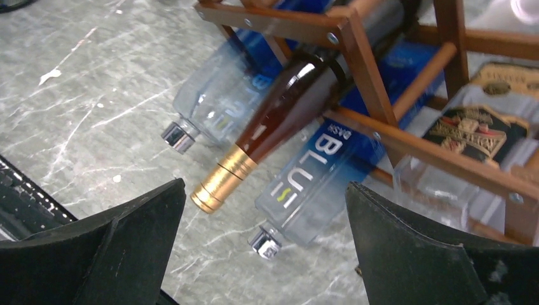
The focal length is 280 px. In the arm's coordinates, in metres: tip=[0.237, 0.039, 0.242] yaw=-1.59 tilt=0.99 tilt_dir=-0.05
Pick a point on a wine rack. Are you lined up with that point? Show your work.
Wine rack: at (334, 30)
Going straight down, the gripper lands at: (263, 185)
Error right in the picture ≈ 0.044 m
Error up in the picture ≈ 0.097 m
Picture right, in the arm's axes = (cos(yaw), sin(yaw)) = (cos(-1.59), sin(-1.59)) = (-0.019, -1.000)
Picture up, in the arm's axes = (-sin(yaw), cos(yaw)) = (1.000, -0.019)
Move = error right × picture right + error up × picture up = 0.044 × (-0.019, -1.000) + 0.097 × (1.000, -0.019) = (0.096, -0.046) m
Target = tip + move = (0.237, 0.039) + (0.096, -0.046) = (0.333, -0.007) m
Distance to move = √(0.096² + (-0.046)²) = 0.106 m
Lined up (within 0.02 m)? 0.106 ≥ 0.02, so no
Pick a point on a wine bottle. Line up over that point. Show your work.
Wine bottle: at (309, 87)
Going straight down, the gripper lands at: (263, 185)
Error right in the picture ≈ 0.040 m
Error up in the picture ≈ 0.084 m
Picture right, in the arm's axes = (cos(yaw), sin(yaw)) = (cos(-1.59), sin(-1.59)) = (-0.019, -1.000)
Picture up, in the arm's axes = (-sin(yaw), cos(yaw)) = (1.000, -0.019)
Move = error right × picture right + error up × picture up = 0.040 × (-0.019, -1.000) + 0.084 × (1.000, -0.019) = (0.083, -0.042) m
Target = tip + move = (0.237, 0.039) + (0.083, -0.042) = (0.320, -0.003) m
Distance to move = √(0.083² + (-0.042)²) = 0.093 m
Already lined up (within 0.02 m)? 0.093 ≥ 0.02, so no
